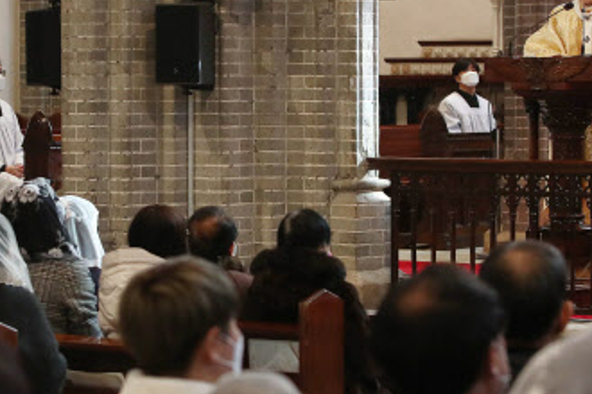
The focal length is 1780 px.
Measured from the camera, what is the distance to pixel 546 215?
1213cm

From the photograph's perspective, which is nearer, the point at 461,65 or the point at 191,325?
the point at 191,325

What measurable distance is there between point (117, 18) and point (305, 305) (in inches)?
208

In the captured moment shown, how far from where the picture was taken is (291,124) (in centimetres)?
1163

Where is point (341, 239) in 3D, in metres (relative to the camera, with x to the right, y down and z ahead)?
(0.29, 0.27, 11.36)

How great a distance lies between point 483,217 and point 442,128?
3.89 ft

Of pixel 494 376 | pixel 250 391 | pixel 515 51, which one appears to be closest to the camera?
pixel 250 391

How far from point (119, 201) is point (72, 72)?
89cm

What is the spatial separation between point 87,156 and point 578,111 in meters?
3.20

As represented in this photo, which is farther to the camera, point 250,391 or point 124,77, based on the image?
point 124,77

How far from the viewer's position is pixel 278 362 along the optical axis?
22.7 ft

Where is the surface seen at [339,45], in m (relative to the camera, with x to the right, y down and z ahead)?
(0.28, -0.98, 11.49)

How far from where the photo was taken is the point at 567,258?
10365 mm

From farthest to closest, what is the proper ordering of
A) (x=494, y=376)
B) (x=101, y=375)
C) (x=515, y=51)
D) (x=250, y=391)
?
1. (x=515, y=51)
2. (x=101, y=375)
3. (x=494, y=376)
4. (x=250, y=391)

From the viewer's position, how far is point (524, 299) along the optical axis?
14.8 ft

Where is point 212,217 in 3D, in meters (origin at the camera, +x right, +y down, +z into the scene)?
(-0.36, 0.09, 7.70)

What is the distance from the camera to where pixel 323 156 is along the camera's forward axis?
11529mm

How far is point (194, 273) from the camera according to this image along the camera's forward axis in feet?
13.0

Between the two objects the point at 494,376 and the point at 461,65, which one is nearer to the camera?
the point at 494,376

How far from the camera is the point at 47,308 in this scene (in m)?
7.31

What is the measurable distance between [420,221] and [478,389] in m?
9.80

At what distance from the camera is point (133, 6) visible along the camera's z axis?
37.5ft

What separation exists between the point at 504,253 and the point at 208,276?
96cm
